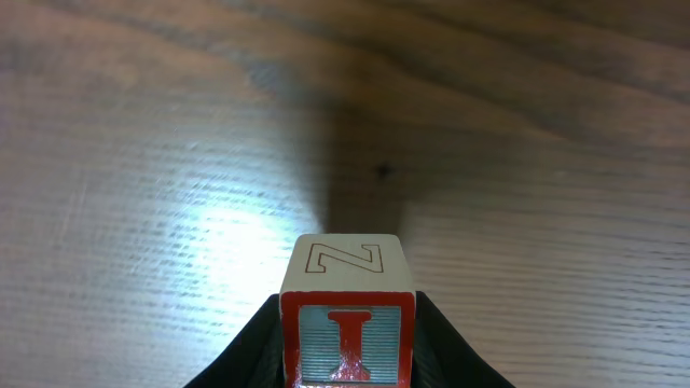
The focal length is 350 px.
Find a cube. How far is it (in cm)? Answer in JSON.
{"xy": [348, 295], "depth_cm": 7.4}
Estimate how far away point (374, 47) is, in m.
0.109
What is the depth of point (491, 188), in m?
0.123
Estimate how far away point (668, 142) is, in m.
0.120
